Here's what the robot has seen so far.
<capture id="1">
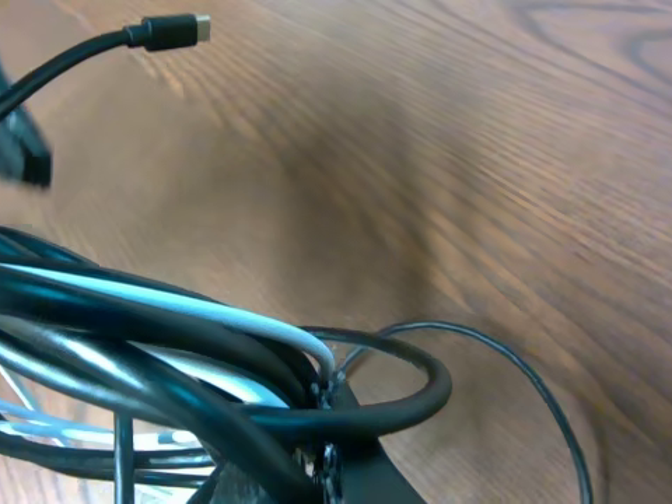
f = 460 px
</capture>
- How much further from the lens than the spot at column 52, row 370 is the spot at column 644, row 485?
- approximately 160 millimetres
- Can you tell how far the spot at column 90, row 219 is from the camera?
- approximately 395 millimetres
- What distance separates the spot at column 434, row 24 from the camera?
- approximately 419 millimetres
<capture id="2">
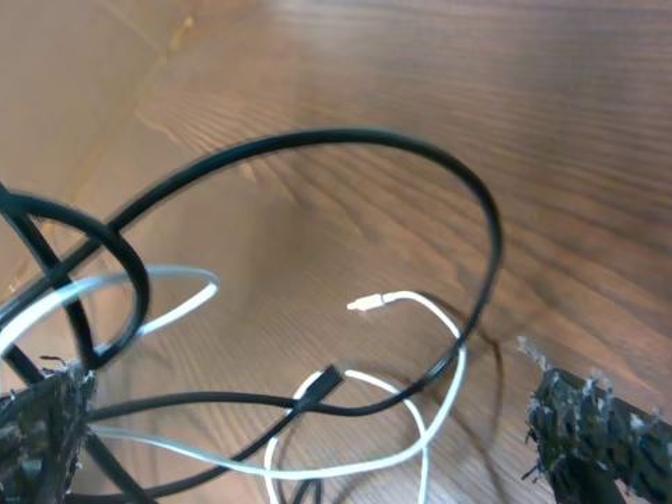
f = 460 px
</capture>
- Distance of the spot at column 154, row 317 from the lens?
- approximately 449 millimetres
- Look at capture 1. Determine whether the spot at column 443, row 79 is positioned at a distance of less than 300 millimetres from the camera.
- no
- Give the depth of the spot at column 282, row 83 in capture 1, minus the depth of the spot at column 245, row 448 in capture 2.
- 120 millimetres
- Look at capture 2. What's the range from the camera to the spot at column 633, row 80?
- approximately 260 millimetres
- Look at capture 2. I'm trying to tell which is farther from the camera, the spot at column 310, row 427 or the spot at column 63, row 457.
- the spot at column 310, row 427
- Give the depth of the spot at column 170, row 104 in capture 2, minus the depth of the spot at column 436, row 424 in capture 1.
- 441 millimetres
